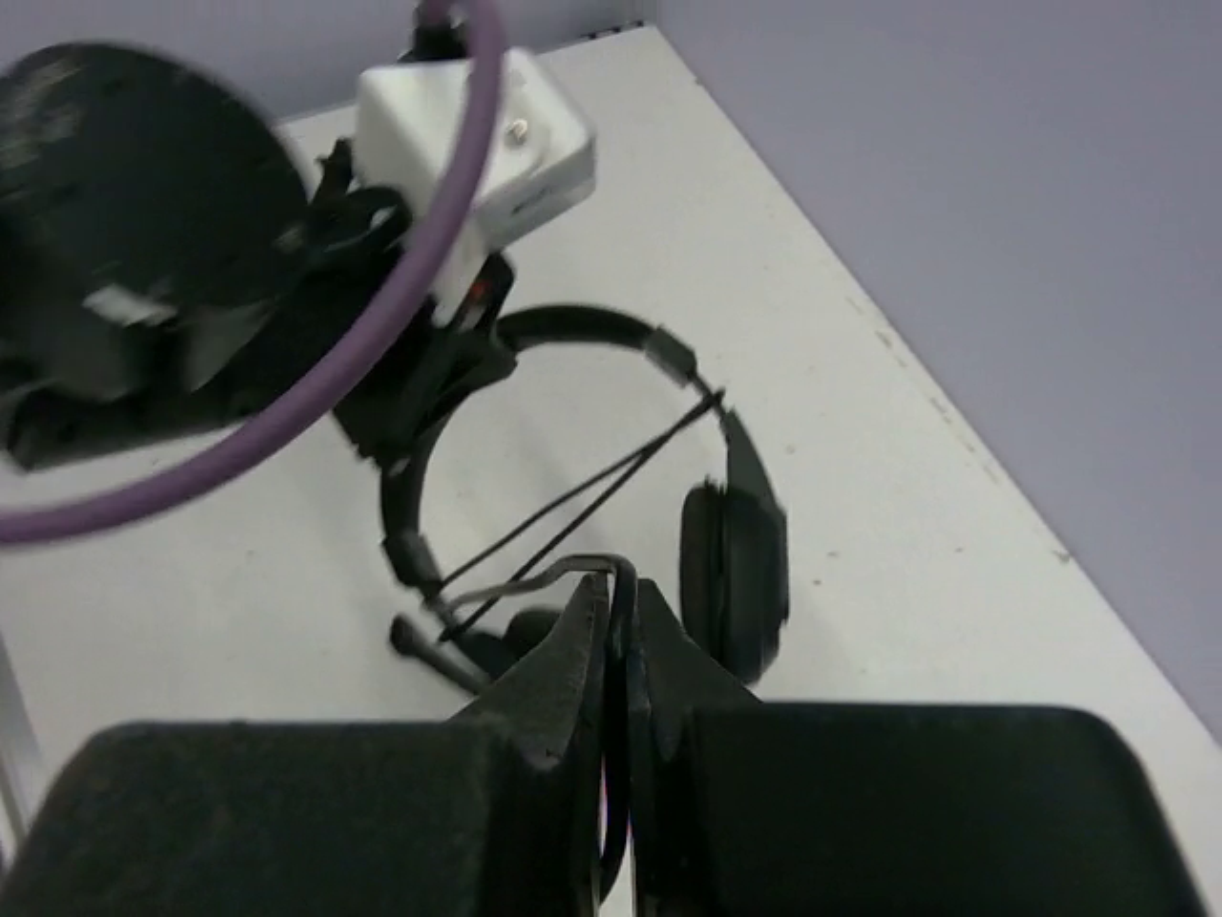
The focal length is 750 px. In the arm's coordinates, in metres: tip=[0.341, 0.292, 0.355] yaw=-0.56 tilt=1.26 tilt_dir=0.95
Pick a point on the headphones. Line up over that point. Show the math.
Headphones: pixel (732, 543)
Going straight down, the gripper lands at: (524, 729)
Offset right in the picture ≈ 0.070 m
Offset up in the picture ≈ 0.052 m
Picture right, in the arm's axes = (cos(yaw), sin(yaw)) = (cos(-0.56), sin(-0.56)) = (0.847, -0.531)
Picture up, in the arm's axes = (-sin(yaw), cos(yaw)) = (0.531, 0.847)
Move = offset right × picture right + offset up × picture up = 0.070 × (0.847, -0.531) + 0.052 × (0.531, 0.847) = (0.087, 0.007) m
Target = tip + move = (0.341, 0.292) + (0.087, 0.007) = (0.428, 0.299) m
Distance to move = √(0.087² + 0.007²) = 0.087 m
Already lined up (within 0.02 m)? 0.087 ≥ 0.02, so no
